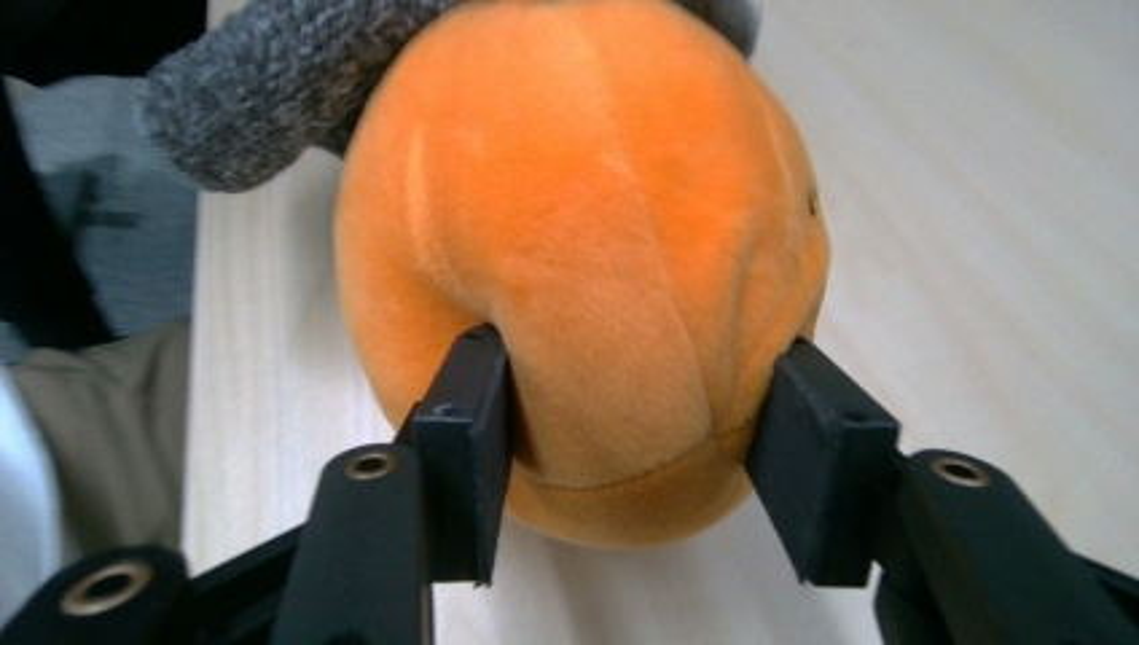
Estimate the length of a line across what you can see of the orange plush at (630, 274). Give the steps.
Real size ≈ 8.3 cm
Edge pixels: (339, 274), (823, 274)
Apparent size = 823 - 339 = 484 px
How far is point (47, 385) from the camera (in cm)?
26.7
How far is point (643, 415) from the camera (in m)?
0.082
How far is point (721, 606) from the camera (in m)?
0.158
